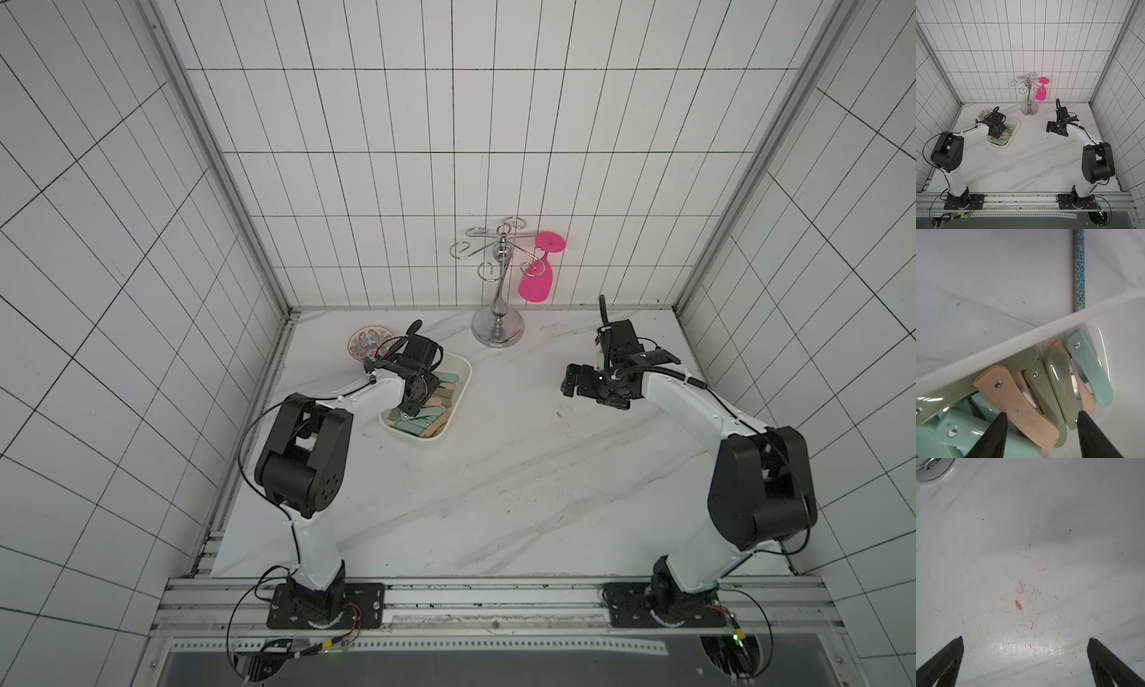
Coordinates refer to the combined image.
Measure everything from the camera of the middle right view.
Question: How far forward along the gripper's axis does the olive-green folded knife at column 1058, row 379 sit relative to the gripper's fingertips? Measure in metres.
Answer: Around 0.034 metres forward.

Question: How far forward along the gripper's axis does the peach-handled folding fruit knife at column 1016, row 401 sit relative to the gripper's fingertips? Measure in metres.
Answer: Around 0.007 metres forward.

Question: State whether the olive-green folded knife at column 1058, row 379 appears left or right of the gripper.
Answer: Easy: right.

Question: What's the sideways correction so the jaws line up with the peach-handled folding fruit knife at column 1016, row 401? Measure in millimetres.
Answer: 16 millimetres to the left.

